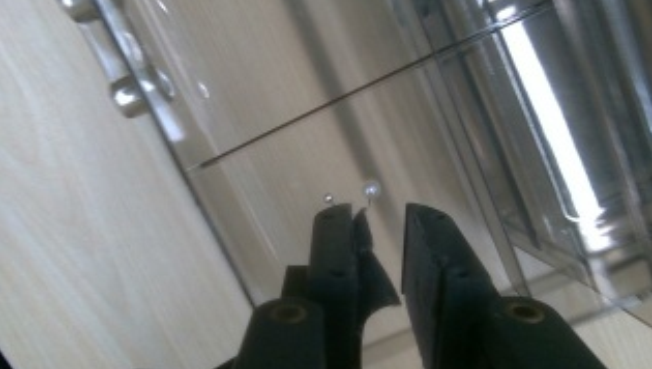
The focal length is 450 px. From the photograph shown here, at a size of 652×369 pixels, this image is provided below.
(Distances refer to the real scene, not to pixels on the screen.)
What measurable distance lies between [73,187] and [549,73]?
0.214 m

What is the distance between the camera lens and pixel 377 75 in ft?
0.638

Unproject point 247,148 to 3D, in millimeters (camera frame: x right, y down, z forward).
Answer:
(-34, -16, 198)

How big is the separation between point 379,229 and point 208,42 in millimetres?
109

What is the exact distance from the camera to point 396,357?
8.45 inches

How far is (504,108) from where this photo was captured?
7.77 inches

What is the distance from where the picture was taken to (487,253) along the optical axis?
208mm

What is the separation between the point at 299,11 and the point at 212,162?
0.074 meters

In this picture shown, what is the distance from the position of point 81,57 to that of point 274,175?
9.3 centimetres

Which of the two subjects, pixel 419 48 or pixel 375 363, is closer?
pixel 419 48

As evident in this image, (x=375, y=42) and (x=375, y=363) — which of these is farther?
(x=375, y=363)

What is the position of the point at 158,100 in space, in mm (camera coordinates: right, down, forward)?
(-71, -35, 195)

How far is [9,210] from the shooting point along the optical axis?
0.200 metres

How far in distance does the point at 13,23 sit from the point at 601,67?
0.248 meters

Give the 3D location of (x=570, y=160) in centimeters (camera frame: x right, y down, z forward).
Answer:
(11.1, -1.1, 20.1)

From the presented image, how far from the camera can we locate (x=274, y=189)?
201 mm

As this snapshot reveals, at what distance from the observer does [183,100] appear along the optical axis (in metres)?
0.195

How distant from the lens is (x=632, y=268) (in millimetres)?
210

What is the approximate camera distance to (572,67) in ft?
0.641

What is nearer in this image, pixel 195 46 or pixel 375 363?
pixel 195 46

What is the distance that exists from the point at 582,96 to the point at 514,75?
0.033 meters
